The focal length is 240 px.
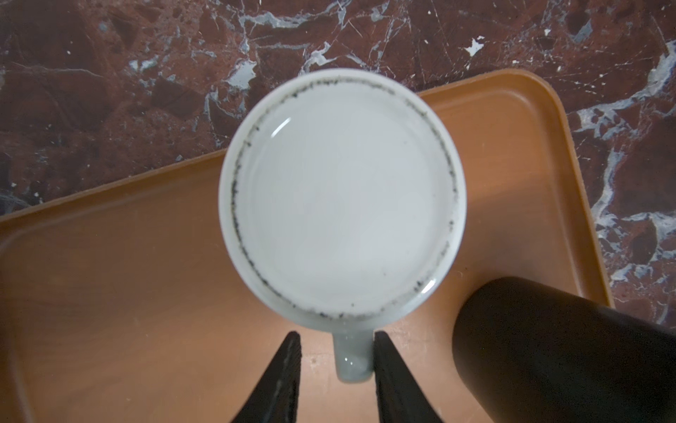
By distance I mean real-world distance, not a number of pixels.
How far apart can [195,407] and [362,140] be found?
190 mm

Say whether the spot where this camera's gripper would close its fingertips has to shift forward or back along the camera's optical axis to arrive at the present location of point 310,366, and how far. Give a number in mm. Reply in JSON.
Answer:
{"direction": "forward", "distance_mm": 60}

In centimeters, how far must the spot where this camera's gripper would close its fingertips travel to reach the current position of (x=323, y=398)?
8.8

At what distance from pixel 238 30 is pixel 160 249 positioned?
14.4 centimetres

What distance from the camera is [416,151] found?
0.232ft

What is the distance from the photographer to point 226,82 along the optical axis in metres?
0.158

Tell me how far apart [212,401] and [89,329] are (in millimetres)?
90

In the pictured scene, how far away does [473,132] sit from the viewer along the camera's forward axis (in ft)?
0.516

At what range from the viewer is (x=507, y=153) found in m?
0.158

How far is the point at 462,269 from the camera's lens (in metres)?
0.156

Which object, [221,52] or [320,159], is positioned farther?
[221,52]

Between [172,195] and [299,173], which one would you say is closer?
[299,173]

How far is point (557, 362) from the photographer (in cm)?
9.3

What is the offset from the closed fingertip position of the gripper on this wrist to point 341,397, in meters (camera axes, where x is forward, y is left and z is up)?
(0.061, -0.004, -0.063)

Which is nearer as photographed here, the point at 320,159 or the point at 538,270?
the point at 320,159

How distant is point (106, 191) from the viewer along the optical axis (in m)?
0.145

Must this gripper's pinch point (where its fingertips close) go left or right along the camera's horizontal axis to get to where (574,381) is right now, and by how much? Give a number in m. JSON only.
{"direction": "right", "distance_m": 0.086}

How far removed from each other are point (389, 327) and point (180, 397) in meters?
0.142

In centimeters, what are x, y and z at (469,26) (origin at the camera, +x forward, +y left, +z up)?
(16.1, -9.1, 11.7)

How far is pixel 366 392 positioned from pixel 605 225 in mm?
195

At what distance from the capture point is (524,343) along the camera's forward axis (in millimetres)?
108

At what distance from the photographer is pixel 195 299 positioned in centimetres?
15.4

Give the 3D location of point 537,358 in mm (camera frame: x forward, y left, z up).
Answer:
(100, -85, -58)

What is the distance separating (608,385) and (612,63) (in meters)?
0.199

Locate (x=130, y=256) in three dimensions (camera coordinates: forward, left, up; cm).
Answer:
(15.3, 13.4, -2.8)
